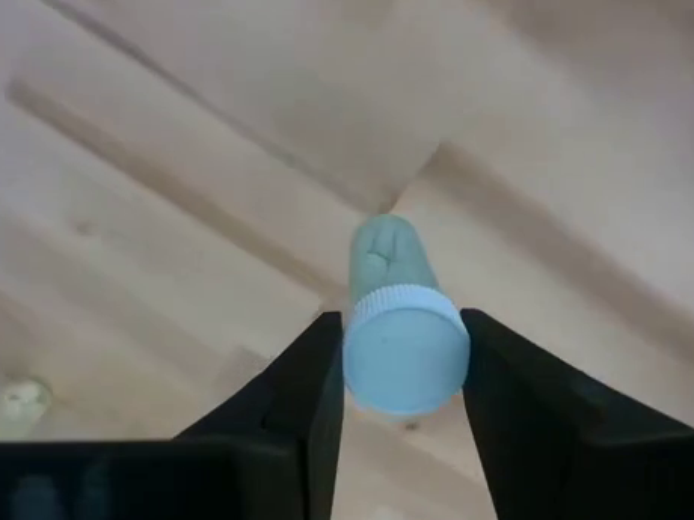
Is distance camera to the pale white-capped medicine bottle @ (397, 330) smaller than 7.3 cm? nope
What's the camera's distance to the surface at (154, 97)? I'd estimate 19.5 cm.
depth of the surface at (684, 367) relative to the surface at (506, 463), how much more The surface at (684, 367) sits 13.5 cm further back.
Please report the distance between the lens and the surface at (430, 237). Its depth is about 20.5 cm.
In terms of distance to the camera, which is greater: the surface at (59, 410) or the surface at (498, 222)? The surface at (59, 410) is the more distant one.
How far does the surface at (29, 42) lie from the point of view of this shot? 19.2 cm or so.
